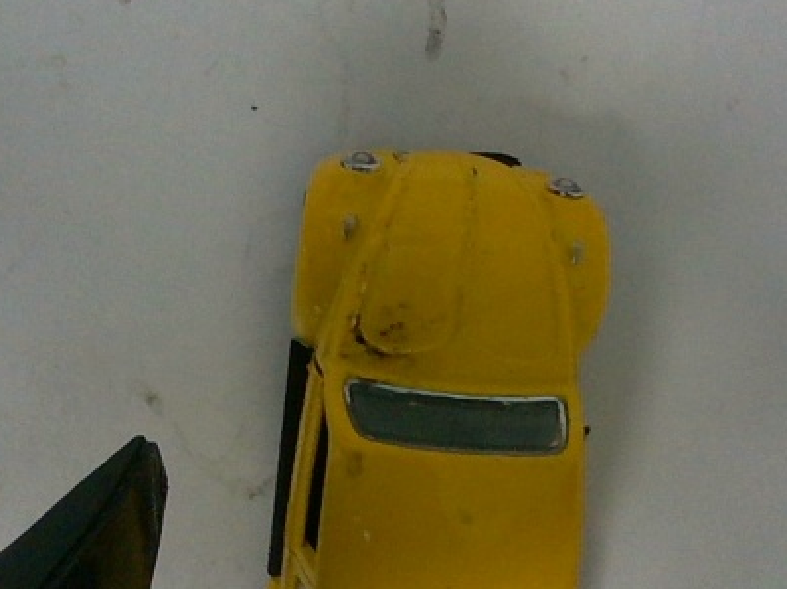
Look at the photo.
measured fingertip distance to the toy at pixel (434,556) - 1.4cm.
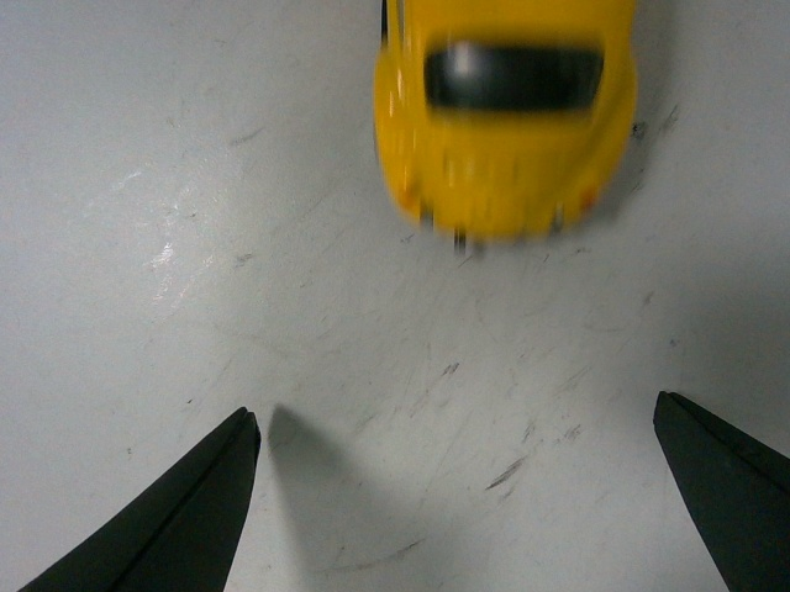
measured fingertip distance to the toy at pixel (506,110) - 5.9cm.
